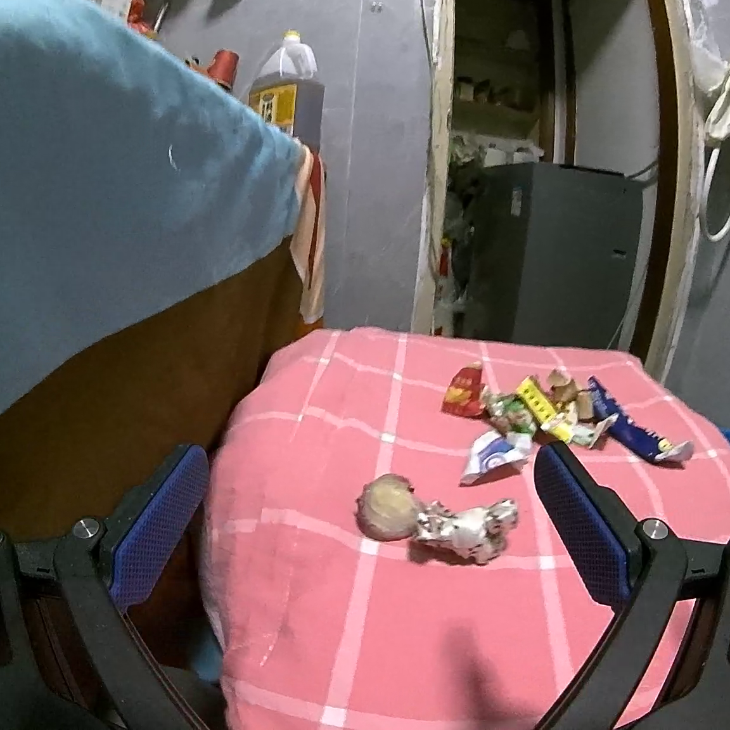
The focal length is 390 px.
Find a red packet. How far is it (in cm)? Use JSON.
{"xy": [461, 399], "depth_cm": 33.5}
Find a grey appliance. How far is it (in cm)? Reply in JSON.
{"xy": [556, 233], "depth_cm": 112.3}
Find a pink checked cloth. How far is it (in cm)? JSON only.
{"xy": [334, 631], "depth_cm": 14.5}
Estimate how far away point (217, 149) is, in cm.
19.3
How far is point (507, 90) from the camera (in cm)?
174.7
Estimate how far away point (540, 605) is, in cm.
15.7
